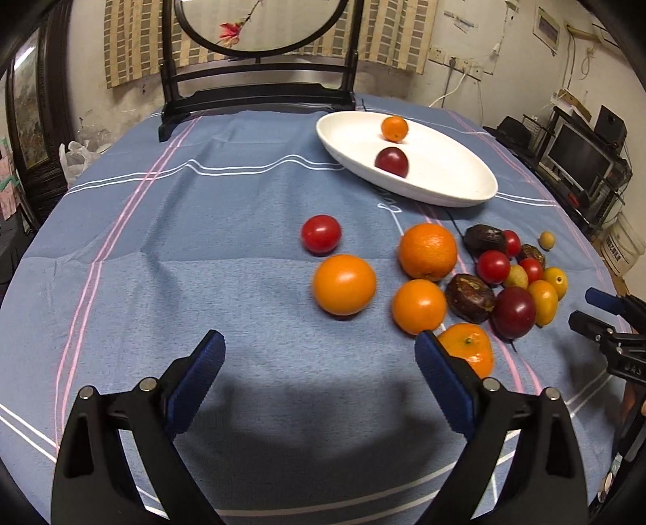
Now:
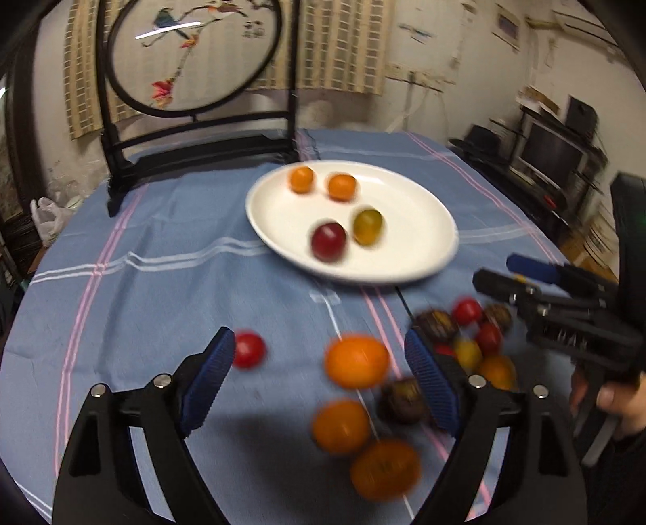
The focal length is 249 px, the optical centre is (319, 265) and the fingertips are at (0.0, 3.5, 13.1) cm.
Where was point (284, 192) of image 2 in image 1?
[347, 124]
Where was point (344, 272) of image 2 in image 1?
[409, 184]
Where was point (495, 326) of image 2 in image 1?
[534, 260]
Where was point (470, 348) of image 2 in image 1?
[517, 268]
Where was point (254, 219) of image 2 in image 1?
[324, 136]
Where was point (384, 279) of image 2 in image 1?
[439, 199]
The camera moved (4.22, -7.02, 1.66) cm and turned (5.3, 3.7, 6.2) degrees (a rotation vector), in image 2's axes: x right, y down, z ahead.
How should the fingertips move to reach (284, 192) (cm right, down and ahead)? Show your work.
Same point in image 1: (347, 124)
Lens distortion: too large to triangulate
Depth by eye ≈ 33.2 cm
Right of the camera ≈ -4.8 cm
Down from the camera ≈ -10.2 cm
Offset = (right, down, depth) - fingertips = (-4.8, -10.2, 33.2) - (0.0, 3.5, 13.1) = (-4.8, -13.7, 20.1) cm
Between the fingers? no
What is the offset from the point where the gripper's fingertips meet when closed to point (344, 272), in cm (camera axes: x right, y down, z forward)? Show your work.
Same point in image 1: (409, 184)
Lens distortion: too large to triangulate
Depth by eye ≈ 20.2 cm
Right of the camera = (x - centre x) · depth / focal length = (344 - 319) · 20.2 / 249 = 2.0 cm
Down from the camera = (y - centre y) · depth / focal length = (272 - 265) · 20.2 / 249 = 0.6 cm
Offset = (right, down, depth) - fingertips = (2.0, 0.6, 20.2) - (0.0, 3.5, 13.1) = (2.0, -2.9, 7.1) cm
Between the fingers? no
